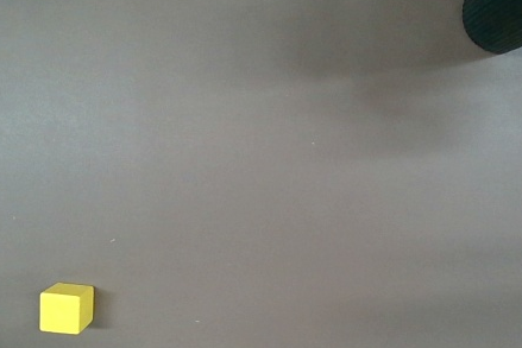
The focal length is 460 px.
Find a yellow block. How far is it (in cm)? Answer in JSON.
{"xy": [65, 308], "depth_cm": 55.1}
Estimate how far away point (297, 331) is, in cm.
60.9
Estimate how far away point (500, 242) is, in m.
0.586
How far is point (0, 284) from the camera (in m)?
0.607
